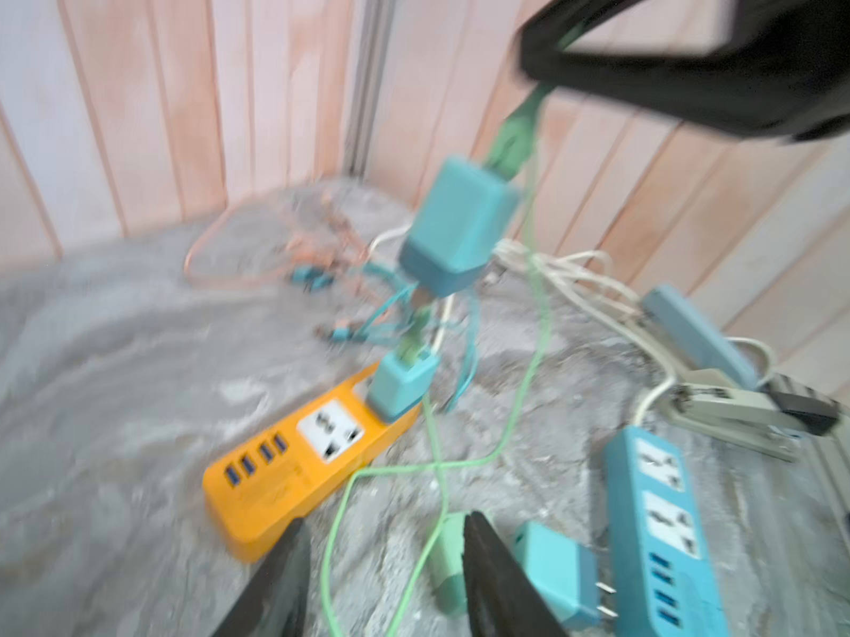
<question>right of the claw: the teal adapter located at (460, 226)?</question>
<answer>Yes</answer>
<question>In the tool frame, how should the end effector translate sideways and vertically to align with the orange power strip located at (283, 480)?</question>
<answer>The gripper should go 0.060 meters to the left and 0.081 meters down.</answer>
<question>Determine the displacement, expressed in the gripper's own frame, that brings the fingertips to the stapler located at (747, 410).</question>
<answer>The hand-frame displacement from the fingertips to the stapler located at (747, 410) is 0.348 meters to the right, 0.136 meters down and 0.210 meters forward.</answer>
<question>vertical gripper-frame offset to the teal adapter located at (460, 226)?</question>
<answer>Looks like 0.057 meters up.</answer>
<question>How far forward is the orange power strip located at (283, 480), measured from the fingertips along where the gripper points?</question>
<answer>The orange power strip located at (283, 480): 0.085 meters.</answer>
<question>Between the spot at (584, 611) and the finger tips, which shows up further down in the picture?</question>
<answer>In the picture, the spot at (584, 611) appears further down.</answer>
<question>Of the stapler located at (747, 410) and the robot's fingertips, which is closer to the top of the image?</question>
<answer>The stapler located at (747, 410) is closer to the top edge than the robot's fingertips.</answer>
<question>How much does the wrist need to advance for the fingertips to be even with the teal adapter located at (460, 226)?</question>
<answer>Roughly 0.079 meters.</answer>
